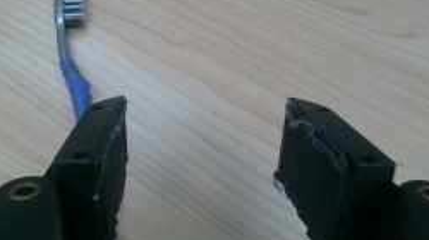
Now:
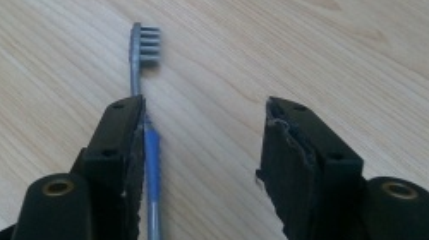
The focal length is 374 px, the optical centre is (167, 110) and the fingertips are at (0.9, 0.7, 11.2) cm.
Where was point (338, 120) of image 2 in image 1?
[264, 54]
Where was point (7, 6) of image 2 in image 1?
out of view
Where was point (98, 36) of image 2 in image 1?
[25, 7]
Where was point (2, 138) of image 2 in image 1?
out of view
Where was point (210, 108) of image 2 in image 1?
[139, 57]
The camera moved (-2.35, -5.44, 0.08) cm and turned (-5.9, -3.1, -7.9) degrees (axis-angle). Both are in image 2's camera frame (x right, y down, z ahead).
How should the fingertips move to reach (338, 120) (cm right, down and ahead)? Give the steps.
Same point in image 1: (264, 54)
Lens distortion: small
With the camera's turn undone = (264, 54) rotated by (5.9, 3.1, 7.9) degrees = (298, 29)
Disparity in y = 29 − 120 = -91 px
Pixels from centre = 29 − 110 = -81 px
Depth = (focal length × move down − pixels from centre × move ahead) ÷ disparity = (374 × (-5.44) − (-81) × 0.08) ÷ (-91) = (-2034.56 − (-6.48)) ÷ (-91) = -2028.08 ÷ (-91) = 22.3 cm
Right of the camera = (x − centre x) × depth ÷ focal length = (338 − 167) × 22.3 ÷ 374 = 10.2 cm
Down from the camera = (y − centre y) × depth ÷ focal length = (120 − 110) × 22.3 ÷ 374 = 0.6 cm
Offset = (right, down, depth) − fingertips = (10.2, 0.6, 22.3) − (0.9, 0.7, 11.2) = (9.3, -0.1, 11.1) cm
Between the fingers? no
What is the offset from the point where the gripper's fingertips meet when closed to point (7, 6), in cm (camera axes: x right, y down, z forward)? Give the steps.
Same point in image 1: out of view, so can't triangulate
Depth ≈ 23.1 cm
Right of the camera = (x − centre x) × depth ÷ focal length = (7 − 167) × 23.1 ÷ 374 = -9.9 cm
Down from the camera = (y − centre y) × depth ÷ focal length = (6 − 110) × 23.1 ÷ 374 = -6.4 cm
Offset = (right, down, depth) − fingertips = (-9.9, -6.4, 23.1) − (0.9, 0.7, 11.2) = (-10.8, -7.1, 11.9) cm
Between the fingers? no
